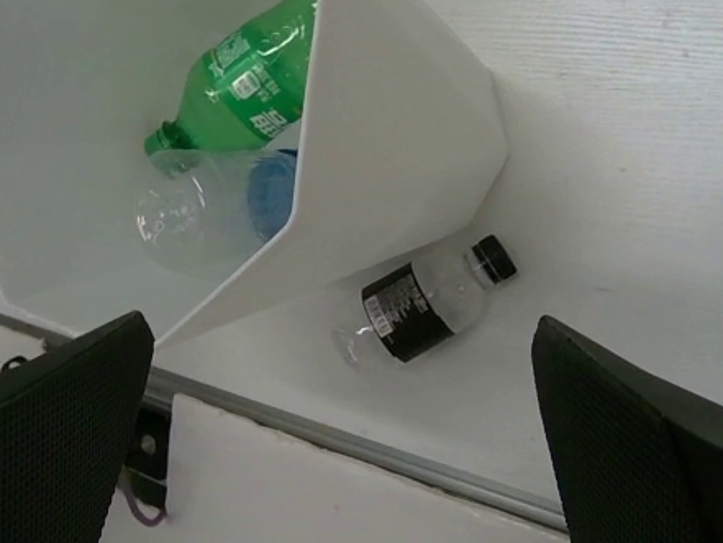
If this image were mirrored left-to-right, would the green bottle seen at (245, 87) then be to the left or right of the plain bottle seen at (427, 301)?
right
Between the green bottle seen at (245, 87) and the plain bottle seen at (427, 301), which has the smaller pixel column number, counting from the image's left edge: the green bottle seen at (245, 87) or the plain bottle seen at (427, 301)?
the green bottle
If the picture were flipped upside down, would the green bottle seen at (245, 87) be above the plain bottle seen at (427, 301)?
no
